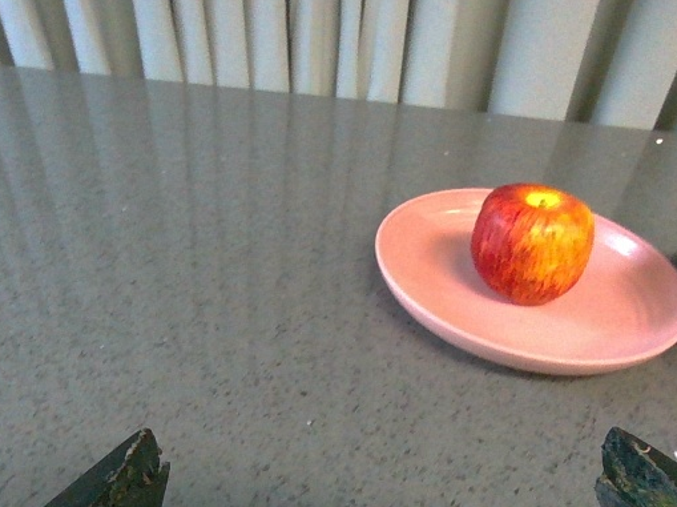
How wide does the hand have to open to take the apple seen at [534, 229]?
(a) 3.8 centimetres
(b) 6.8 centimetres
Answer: b
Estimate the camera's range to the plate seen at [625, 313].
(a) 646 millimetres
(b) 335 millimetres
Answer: b
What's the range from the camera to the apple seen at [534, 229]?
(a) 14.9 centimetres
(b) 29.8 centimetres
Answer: b
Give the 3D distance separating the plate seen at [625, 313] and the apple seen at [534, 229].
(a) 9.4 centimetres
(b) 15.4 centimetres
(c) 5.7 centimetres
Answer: a
